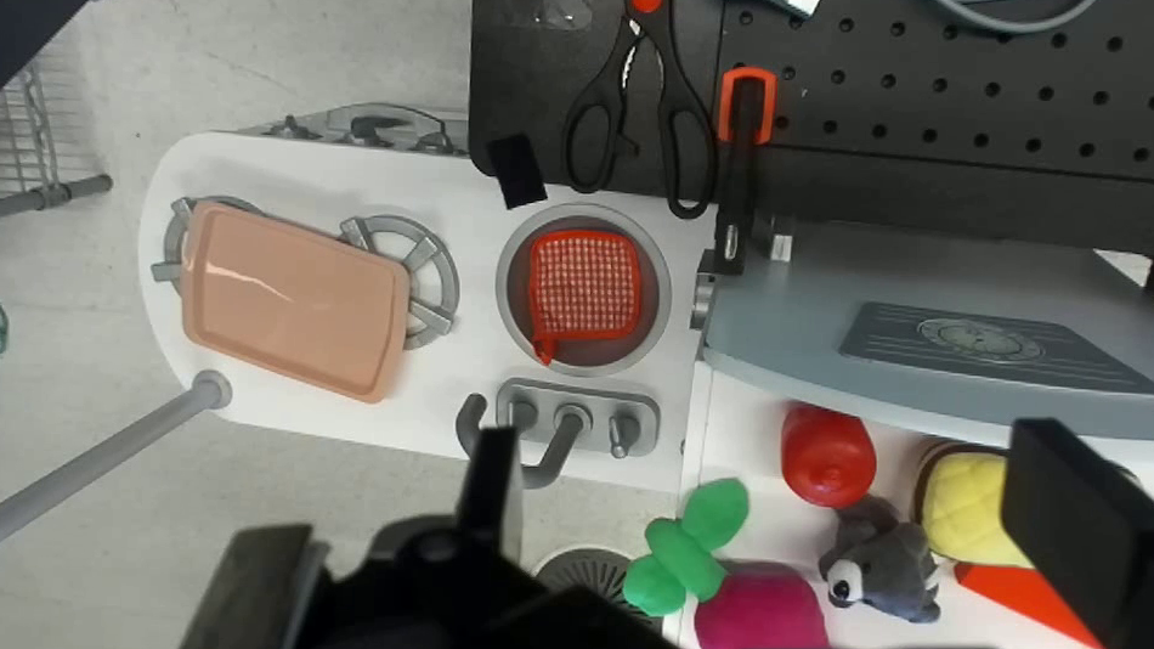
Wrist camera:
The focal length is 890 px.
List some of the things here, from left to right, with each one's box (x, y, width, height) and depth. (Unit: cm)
1. pink plastic tray: [181, 202, 228, 201], 85.6 cm
2. green plush toy: [623, 479, 125, 137], 42.9 cm
3. black orange clamp: [711, 67, 66, 208], 47.1 cm
4. gray plush toy: [819, 496, 121, 127], 37.5 cm
5. yellow quilted mitt: [916, 446, 117, 122], 36.3 cm

